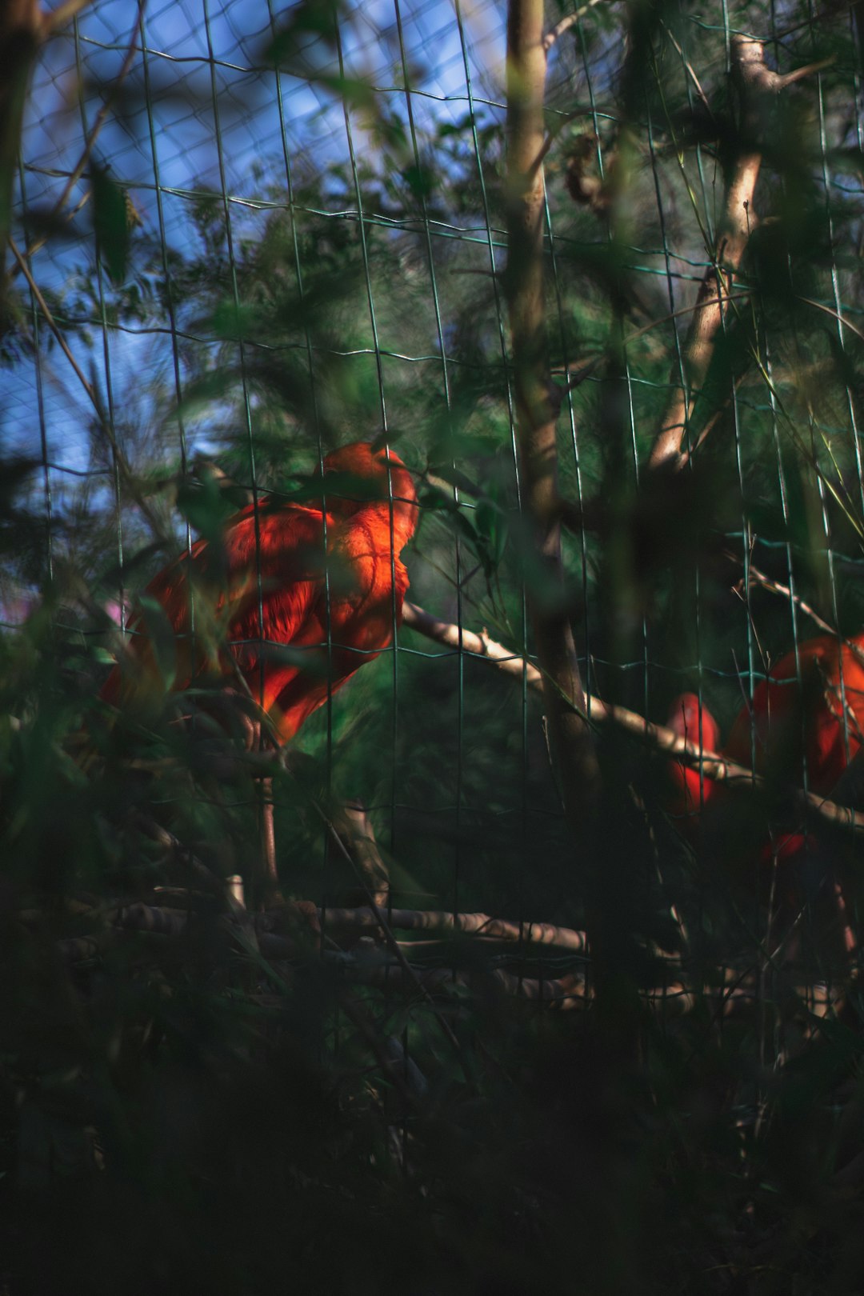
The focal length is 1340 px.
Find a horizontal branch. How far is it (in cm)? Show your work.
Location: (459, 924)
Opposite edges: (326, 914), (583, 938)
Span in pixels = √((583 − 326)² + (938 − 914)²) = 258 px
Real span ≈ 24.8 cm
Depth = focal length × real span / span in pixels = 1340 × 24.8 / 258 = 128.8 cm
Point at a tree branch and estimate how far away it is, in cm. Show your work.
Location: (727, 245)
Opposite edges: (673, 467), (762, 47)
Span in pixels = √((762 − 673)² + (467 − 47)²) = 429 px
Real span ≈ 38.9 cm
Depth = focal length × real span / span in pixels = 1340 × 38.9 / 429 = 121.5 cm
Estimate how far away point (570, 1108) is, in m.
0.870
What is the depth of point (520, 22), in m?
1.228
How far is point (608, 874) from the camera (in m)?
0.864
